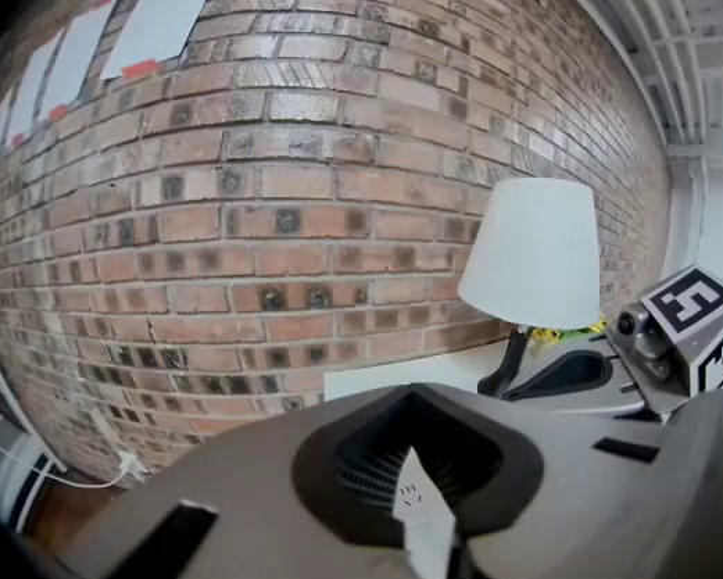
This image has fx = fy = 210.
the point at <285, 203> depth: 12.1 inches
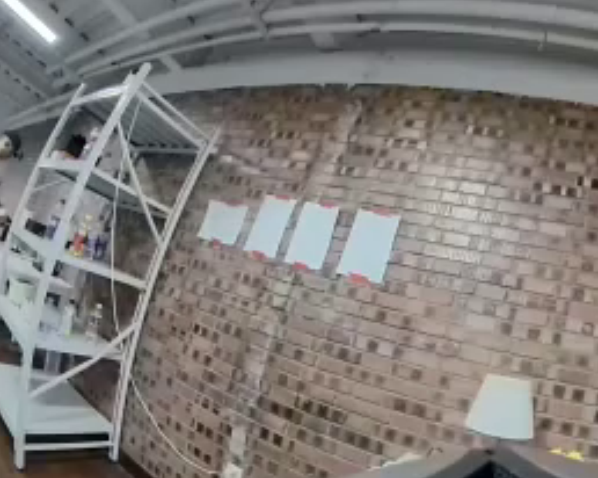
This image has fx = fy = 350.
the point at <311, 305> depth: 59.1 inches
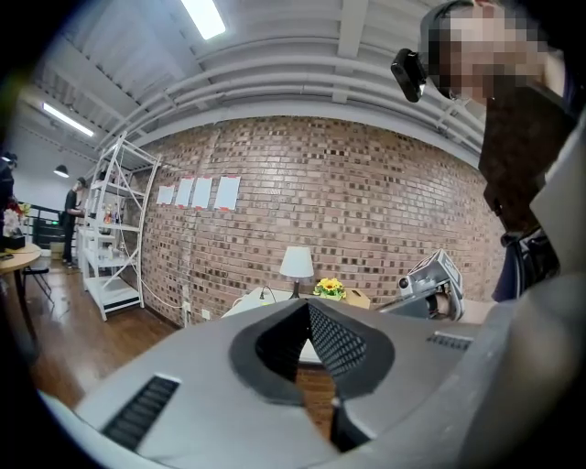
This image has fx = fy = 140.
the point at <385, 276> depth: 38.2 inches
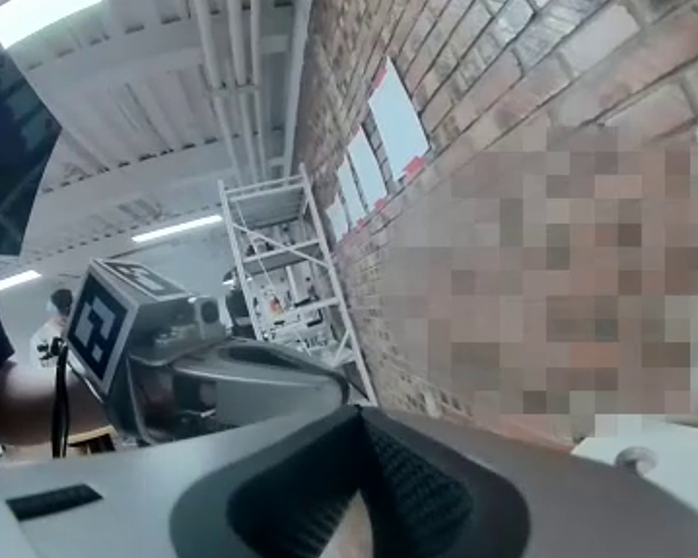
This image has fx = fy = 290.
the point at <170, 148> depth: 100.8 inches
